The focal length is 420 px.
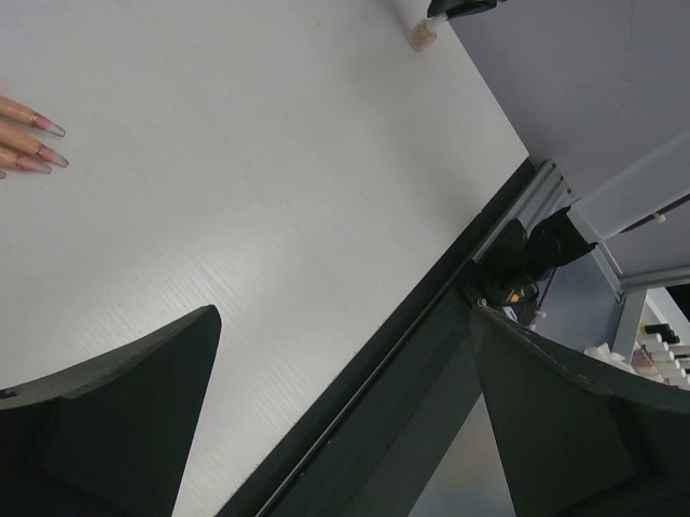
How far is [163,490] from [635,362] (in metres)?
0.89

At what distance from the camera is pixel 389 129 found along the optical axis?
1.903 ft

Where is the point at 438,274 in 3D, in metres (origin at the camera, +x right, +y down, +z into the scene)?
(0.123, 0.012, 0.574)

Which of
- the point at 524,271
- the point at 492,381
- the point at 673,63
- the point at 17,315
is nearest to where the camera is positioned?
the point at 492,381

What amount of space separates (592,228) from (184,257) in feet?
1.48

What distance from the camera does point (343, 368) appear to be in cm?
46.0

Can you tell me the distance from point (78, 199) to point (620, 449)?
406 millimetres

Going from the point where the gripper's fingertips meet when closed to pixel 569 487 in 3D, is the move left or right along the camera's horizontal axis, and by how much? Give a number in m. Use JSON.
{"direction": "right", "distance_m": 0.046}

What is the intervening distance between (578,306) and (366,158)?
476 millimetres

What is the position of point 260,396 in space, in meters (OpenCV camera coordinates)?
(-0.083, 0.126, 0.403)

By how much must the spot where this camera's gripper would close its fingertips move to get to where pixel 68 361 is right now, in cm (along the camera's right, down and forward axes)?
(-21.6, 5.8, 17.8)

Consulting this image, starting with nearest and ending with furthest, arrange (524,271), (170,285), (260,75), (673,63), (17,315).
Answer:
(17,315) → (170,285) → (260,75) → (524,271) → (673,63)

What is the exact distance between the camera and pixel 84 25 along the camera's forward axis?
390mm

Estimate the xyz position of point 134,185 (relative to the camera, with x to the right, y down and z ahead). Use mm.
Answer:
(-194, -72, 383)

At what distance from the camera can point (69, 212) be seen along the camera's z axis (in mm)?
350

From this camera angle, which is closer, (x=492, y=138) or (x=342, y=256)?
(x=342, y=256)

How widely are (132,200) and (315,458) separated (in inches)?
11.81

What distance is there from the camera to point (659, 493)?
6.3cm

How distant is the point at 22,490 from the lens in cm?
6.4

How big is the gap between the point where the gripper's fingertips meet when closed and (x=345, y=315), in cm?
32.9

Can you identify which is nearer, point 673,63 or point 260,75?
point 260,75

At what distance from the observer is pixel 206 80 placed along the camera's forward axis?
44.6cm

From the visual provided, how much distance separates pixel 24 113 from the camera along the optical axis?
331 mm

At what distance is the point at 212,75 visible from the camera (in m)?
0.45

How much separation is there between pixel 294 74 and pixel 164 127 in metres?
0.18

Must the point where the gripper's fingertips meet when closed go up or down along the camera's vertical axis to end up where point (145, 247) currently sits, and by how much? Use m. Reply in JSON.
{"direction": "up", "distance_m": 0.033}

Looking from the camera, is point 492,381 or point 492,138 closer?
point 492,381
